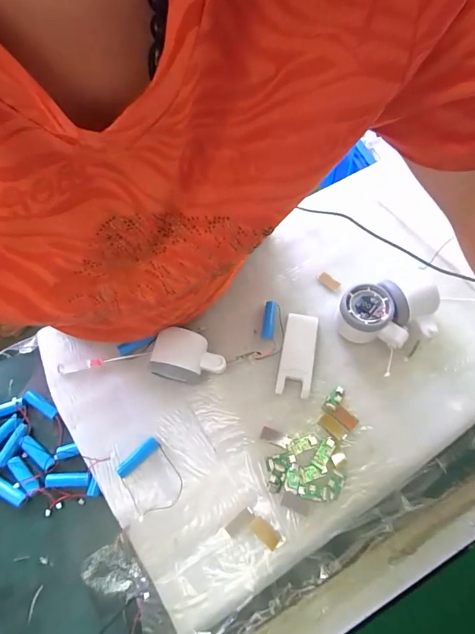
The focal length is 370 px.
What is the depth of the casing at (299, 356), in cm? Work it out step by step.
Edge pixels: (314, 316), (301, 397)
Physical size ≈ 9.9 cm
Size in pixels = √((314 − 301)² + (397 − 316)²) = 82 px
Depth = focal length × physical size ÷ size in pixels = 370 × 9.9 ÷ 82 = 44.7 cm
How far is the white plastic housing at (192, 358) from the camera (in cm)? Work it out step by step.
Edge pixels: (148, 363), (226, 363)
Physical size ≈ 9.0 cm
Size in pixels = 226 − 148 = 78 px
Depth = focal length × physical size ÷ size in pixels = 370 × 9.0 ÷ 78 = 42.7 cm
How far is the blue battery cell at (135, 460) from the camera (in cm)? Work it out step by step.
Edge pixels: (117, 474), (157, 440)
Physical size ≈ 5.7 cm
Size in pixels = √((157 − 117)² + (474 − 440)²) = 52 px
Depth = focal length × physical size ÷ size in pixels = 370 × 5.7 ÷ 52 = 40.6 cm
